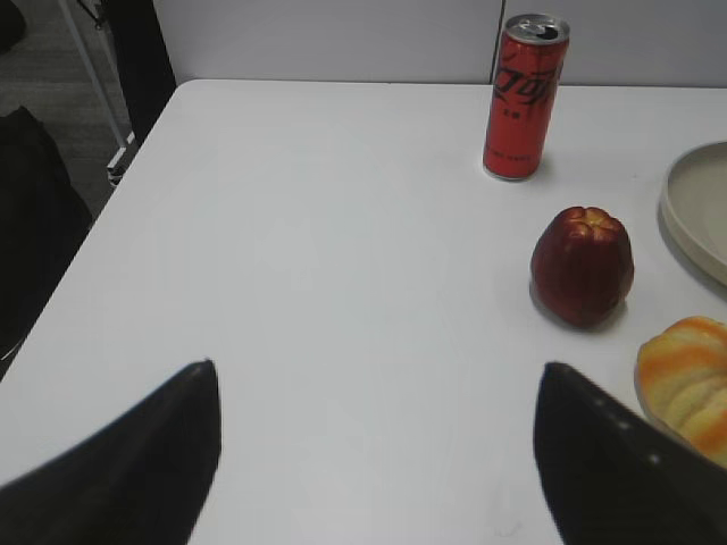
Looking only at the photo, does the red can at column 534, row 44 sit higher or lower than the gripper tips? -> higher
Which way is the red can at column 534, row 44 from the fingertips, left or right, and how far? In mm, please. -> right by 132
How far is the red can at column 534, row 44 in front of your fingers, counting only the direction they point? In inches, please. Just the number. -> 15.3
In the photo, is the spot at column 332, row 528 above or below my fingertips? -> below
